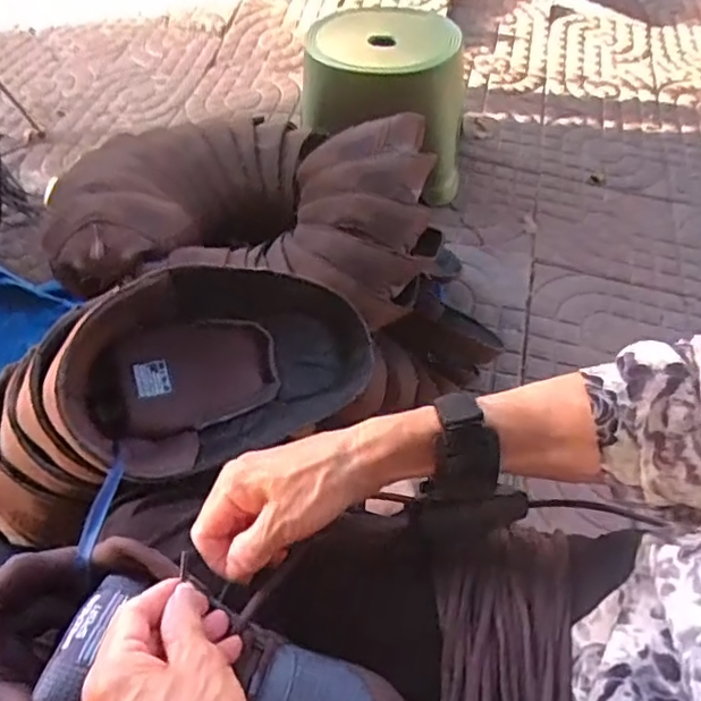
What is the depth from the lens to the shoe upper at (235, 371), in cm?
50.8
